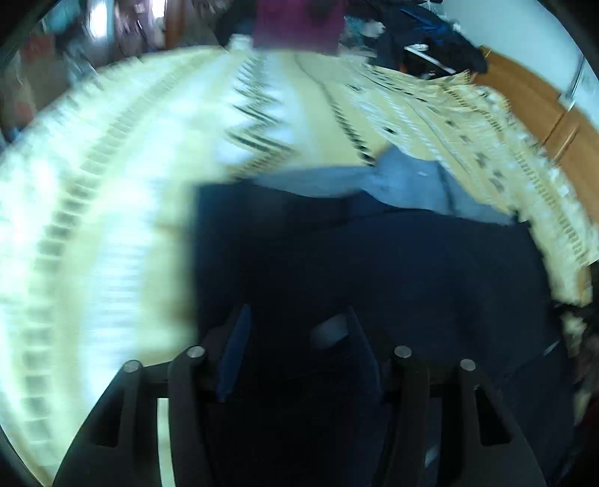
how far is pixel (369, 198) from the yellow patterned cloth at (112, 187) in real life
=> 0.284m
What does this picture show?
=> A blurry view past two black gripper fingers of dark navy and grey-blue fabric lying on a patterned yellow and white cloth, with clutter in the background.
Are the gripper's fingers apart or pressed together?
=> Apart
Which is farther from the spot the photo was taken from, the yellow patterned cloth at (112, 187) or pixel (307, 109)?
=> Pixel (307, 109)
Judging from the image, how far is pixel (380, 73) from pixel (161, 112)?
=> 0.815m
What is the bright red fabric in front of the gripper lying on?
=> The fabric is dark navy, not red; it's on a patterned cloth.
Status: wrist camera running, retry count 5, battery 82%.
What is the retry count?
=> 5 retries
